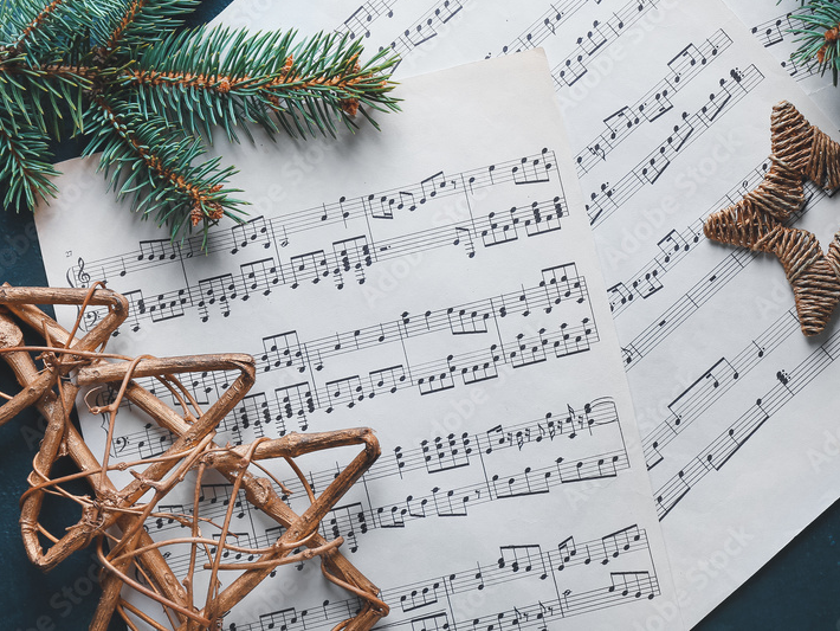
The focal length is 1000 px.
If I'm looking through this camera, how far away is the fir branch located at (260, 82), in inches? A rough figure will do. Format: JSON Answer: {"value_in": 15}
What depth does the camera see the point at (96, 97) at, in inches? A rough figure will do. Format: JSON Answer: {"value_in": 15}
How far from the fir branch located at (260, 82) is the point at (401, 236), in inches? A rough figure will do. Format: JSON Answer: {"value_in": 3}
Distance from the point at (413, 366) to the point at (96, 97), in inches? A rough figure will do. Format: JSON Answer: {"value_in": 6}
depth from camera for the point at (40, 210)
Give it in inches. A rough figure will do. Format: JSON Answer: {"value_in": 15}
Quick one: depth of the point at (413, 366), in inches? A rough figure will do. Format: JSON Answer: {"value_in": 15}
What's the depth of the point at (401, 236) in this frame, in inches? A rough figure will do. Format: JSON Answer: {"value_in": 15}
